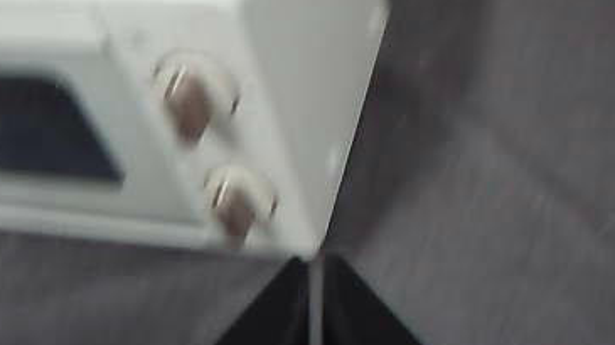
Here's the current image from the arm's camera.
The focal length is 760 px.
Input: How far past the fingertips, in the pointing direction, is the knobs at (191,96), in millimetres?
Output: 182 millimetres.
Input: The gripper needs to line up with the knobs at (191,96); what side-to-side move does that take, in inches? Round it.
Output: Left by 2 inches.
